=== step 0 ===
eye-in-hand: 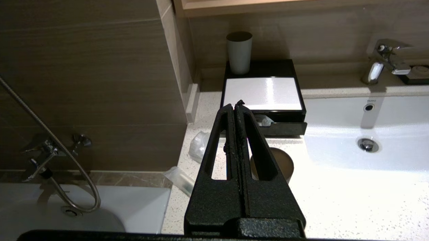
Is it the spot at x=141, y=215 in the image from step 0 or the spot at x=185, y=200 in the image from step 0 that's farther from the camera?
spot at x=141, y=215 in the image from step 0
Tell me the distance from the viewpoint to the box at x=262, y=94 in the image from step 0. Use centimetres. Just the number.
59.9
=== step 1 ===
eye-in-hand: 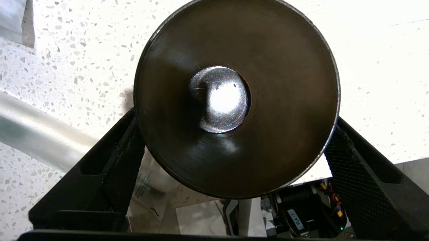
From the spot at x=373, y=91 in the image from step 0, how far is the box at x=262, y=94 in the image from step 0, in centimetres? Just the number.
35.1
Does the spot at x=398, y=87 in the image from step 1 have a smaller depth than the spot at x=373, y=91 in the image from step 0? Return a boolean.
true
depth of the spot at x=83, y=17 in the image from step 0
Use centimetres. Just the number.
44.7
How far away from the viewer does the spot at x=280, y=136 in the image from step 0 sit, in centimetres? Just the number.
57.3
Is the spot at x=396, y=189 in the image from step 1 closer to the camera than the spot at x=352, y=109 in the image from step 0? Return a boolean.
true
